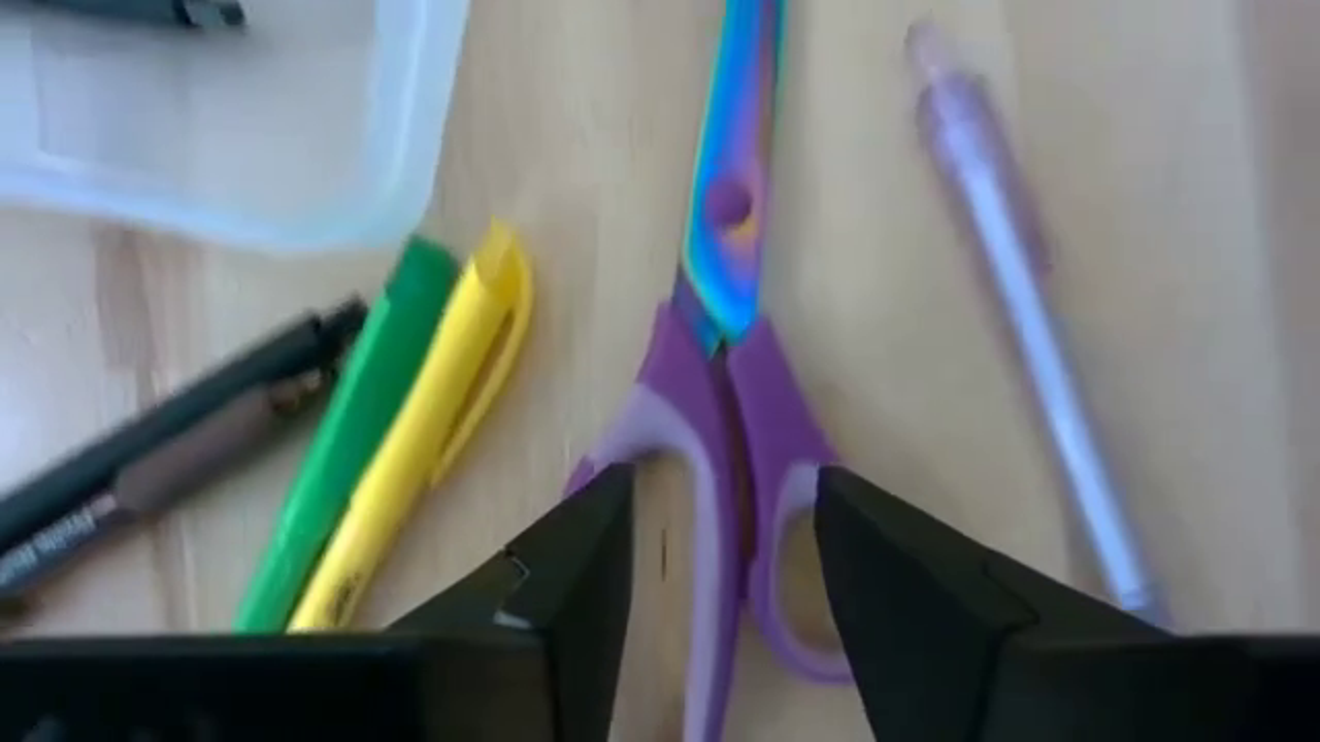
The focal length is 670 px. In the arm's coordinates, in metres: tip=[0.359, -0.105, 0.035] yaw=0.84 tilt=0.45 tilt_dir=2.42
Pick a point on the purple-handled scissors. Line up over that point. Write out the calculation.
Purple-handled scissors: at (722, 392)
Going straight down, the gripper lands at: (718, 487)
Offset right in the picture ≈ 0.001 m
Offset up in the picture ≈ 0.018 m
Picture right, in the arm's axes = (cos(yaw), sin(yaw)) = (cos(0.84), sin(0.84)) = (0.667, 0.745)
Picture up, in the arm's axes = (-sin(yaw), cos(yaw)) = (-0.745, 0.667)
Move = offset right × picture right + offset up × picture up = 0.001 × (0.667, 0.745) + 0.018 × (-0.745, 0.667) = (-0.013, 0.013) m
Goal = tip + move = (0.359, -0.105) + (-0.013, 0.013) = (0.346, -0.092) m
Distance to move = √((-0.013)² + 0.013²) = 0.018 m
Lined up already (within 0.02 m)? 0.018 < 0.02, so yes
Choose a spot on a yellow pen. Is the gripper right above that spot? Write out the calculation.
Yellow pen: at (423, 421)
Going straight down, the gripper lands at: (718, 487)
Offset right in the picture ≈ -0.057 m
Offset up in the picture ≈ 0.013 m
Picture right, in the arm's axes = (cos(yaw), sin(yaw)) = (cos(0.84), sin(0.84)) = (0.667, 0.745)
Picture up, in the arm's axes = (-sin(yaw), cos(yaw)) = (-0.745, 0.667)
Move = offset right × picture right + offset up × picture up = -0.057 × (0.667, 0.745) + 0.013 × (-0.745, 0.667) = (-0.048, -0.034) m
Goal = tip + move = (0.359, -0.105) + (-0.048, -0.034) = (0.311, -0.139) m
Distance to move = √((-0.048)² + (-0.034)²) = 0.059 m
Lined up (within 0.02 m)? 0.059 ≥ 0.02, so no
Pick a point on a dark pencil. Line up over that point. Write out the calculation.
Dark pencil: at (166, 464)
Going straight down, the gripper lands at: (718, 487)
Offset right in the picture ≈ -0.109 m
Offset up in the picture ≈ 0.005 m
Picture right, in the arm's axes = (cos(yaw), sin(yaw)) = (cos(0.84), sin(0.84)) = (0.667, 0.745)
Picture up, in the arm's axes = (-sin(yaw), cos(yaw)) = (-0.745, 0.667)
Move = offset right × picture right + offset up × picture up = -0.109 × (0.667, 0.745) + 0.005 × (-0.745, 0.667) = (-0.076, -0.078) m
Goal = tip + move = (0.359, -0.105) + (-0.076, -0.078) = (0.283, -0.183) m
Distance to move = √((-0.076)² + (-0.078)²) = 0.109 m
Lined up already (within 0.02 m)? 0.109 ≥ 0.02, so no
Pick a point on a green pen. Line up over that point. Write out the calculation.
Green pen: at (351, 446)
Going straight down, the gripper lands at: (718, 487)
Offset right in the picture ≈ -0.072 m
Offset up in the picture ≈ 0.008 m
Picture right, in the arm's axes = (cos(yaw), sin(yaw)) = (cos(0.84), sin(0.84)) = (0.667, 0.745)
Picture up, in the arm's axes = (-sin(yaw), cos(yaw)) = (-0.745, 0.667)
Move = offset right × picture right + offset up × picture up = -0.072 × (0.667, 0.745) + 0.008 × (-0.745, 0.667) = (-0.054, -0.048) m
Goal = tip + move = (0.359, -0.105) + (-0.054, -0.048) = (0.305, -0.153) m
Distance to move = √((-0.054)² + (-0.048)²) = 0.072 m
Lined up already (within 0.02 m)? 0.072 ≥ 0.02, so no
